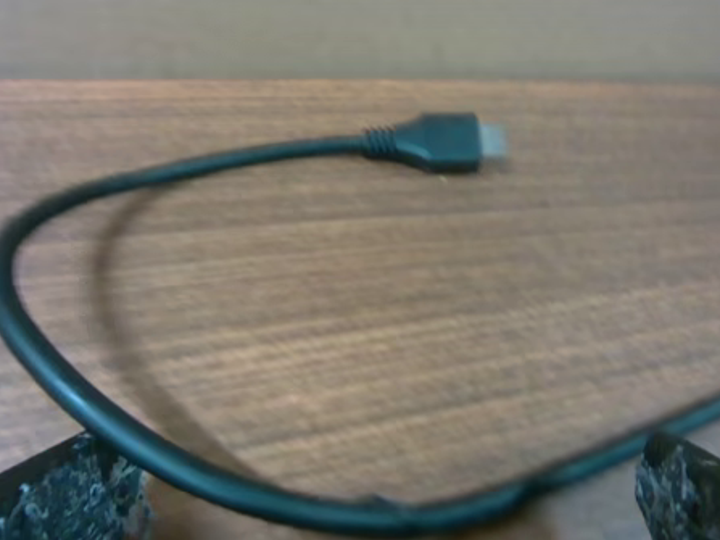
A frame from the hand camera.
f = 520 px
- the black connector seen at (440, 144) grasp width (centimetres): 2
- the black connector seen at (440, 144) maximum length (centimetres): 5
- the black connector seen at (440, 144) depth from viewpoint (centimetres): 19
